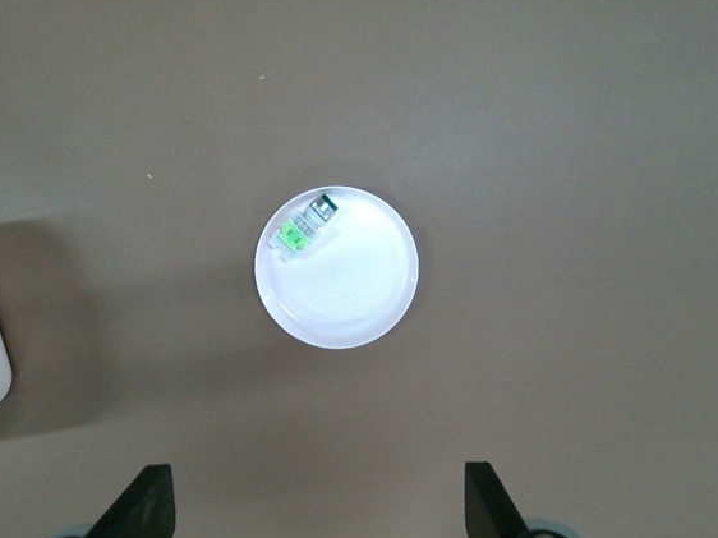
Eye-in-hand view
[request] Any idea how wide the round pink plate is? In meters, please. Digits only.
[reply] 0.186
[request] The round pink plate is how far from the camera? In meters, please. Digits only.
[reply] 0.574
